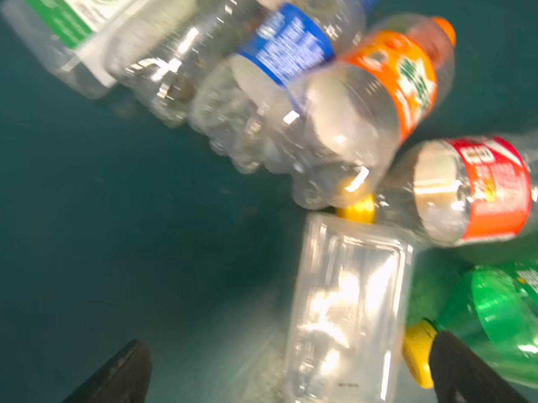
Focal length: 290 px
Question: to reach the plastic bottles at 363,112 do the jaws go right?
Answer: Yep.

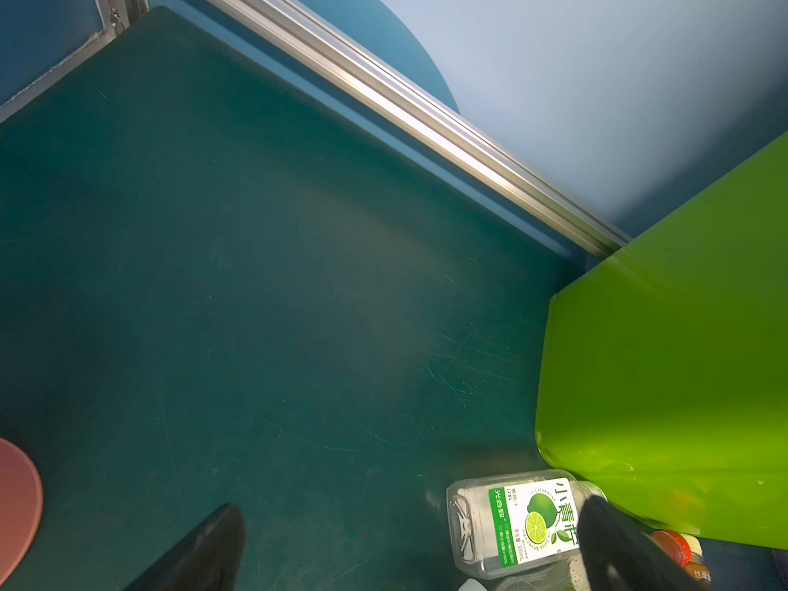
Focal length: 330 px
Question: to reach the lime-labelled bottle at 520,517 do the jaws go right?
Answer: Yep.

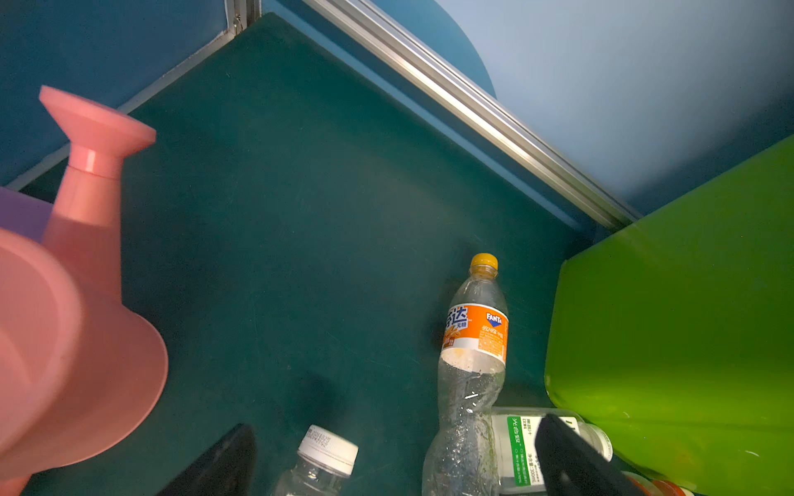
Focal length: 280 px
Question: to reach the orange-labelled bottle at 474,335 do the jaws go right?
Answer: Yep.

